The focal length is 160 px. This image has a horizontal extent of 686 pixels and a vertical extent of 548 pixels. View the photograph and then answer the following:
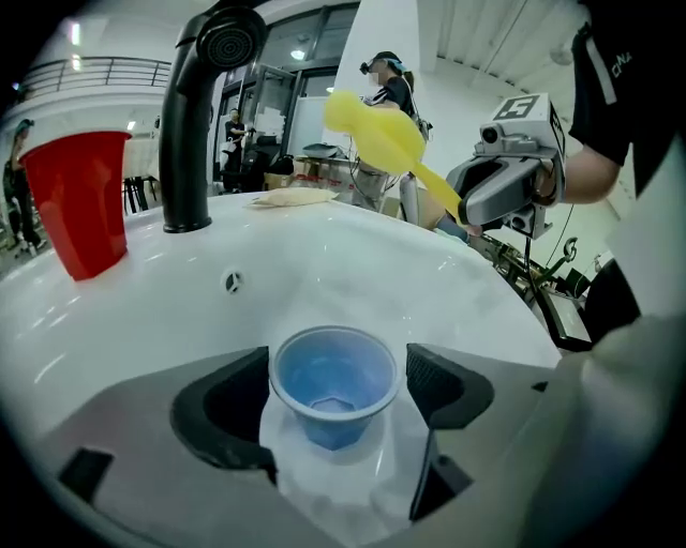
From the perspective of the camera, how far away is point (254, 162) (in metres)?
1.701

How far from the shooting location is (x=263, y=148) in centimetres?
182.6

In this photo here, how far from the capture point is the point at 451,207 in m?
0.107

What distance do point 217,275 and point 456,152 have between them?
256.4 centimetres

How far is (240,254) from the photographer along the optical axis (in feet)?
0.393

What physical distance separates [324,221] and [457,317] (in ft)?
0.645

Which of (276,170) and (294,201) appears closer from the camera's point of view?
(294,201)

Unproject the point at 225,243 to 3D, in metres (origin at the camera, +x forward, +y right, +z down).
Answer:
(0.119, -0.096, -0.023)

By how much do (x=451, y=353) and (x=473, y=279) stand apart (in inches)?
6.16

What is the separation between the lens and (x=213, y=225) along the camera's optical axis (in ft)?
0.431

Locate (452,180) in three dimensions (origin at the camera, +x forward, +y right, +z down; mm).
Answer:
(136, 118, -95)

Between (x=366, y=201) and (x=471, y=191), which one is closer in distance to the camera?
(x=471, y=191)

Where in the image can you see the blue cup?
(334,385)

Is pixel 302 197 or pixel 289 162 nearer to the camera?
pixel 302 197

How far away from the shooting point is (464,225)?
0.112 meters

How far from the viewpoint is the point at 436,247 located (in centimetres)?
22.9

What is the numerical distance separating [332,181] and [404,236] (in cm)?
190.6

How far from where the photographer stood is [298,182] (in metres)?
1.739
